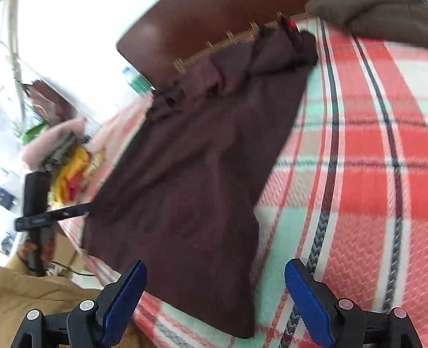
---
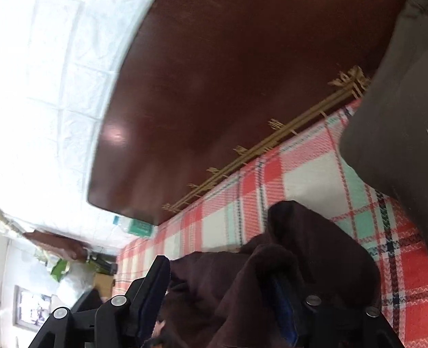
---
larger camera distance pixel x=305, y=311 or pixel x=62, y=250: Pixel x=62, y=250.
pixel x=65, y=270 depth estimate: 1159 millimeters.
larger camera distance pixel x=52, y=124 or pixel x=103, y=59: Pixel x=52, y=124.
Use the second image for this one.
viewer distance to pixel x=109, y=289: 1159 millimeters.
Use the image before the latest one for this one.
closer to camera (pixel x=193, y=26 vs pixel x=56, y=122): Pixel x=193, y=26.
